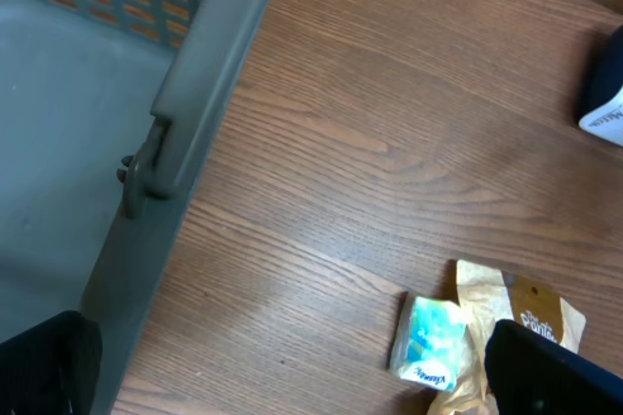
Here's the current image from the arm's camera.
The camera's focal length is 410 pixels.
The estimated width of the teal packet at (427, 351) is 0.057 meters.
